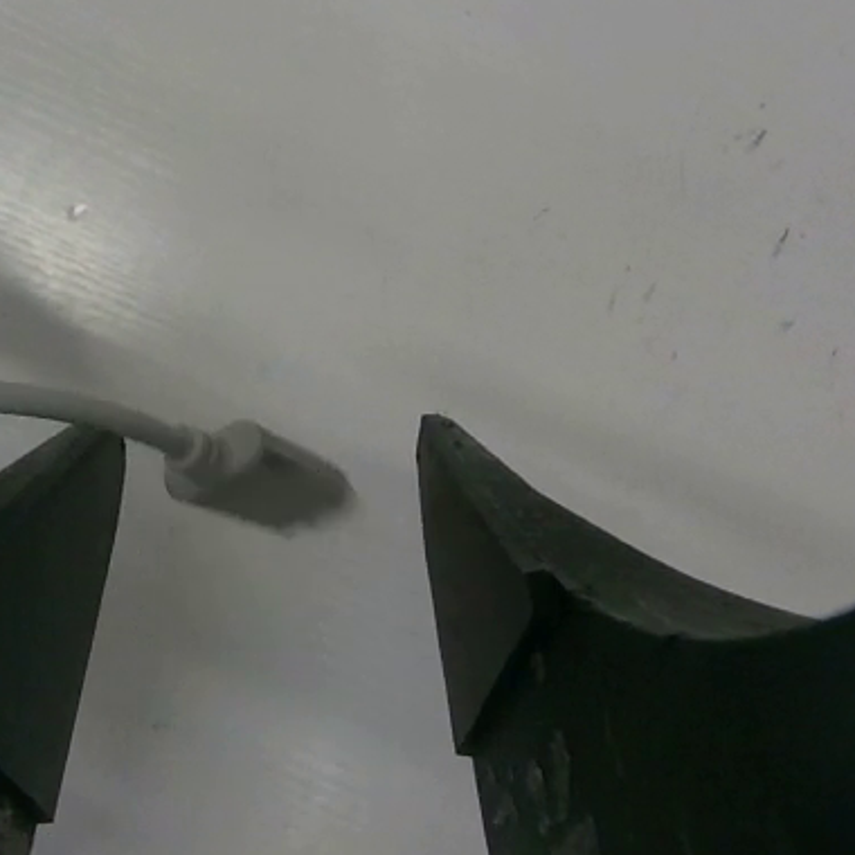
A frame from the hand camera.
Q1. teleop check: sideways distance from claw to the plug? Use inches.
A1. Close to 0.5 in to the left.

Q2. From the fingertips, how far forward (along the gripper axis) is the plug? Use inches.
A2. 2.6 in more.

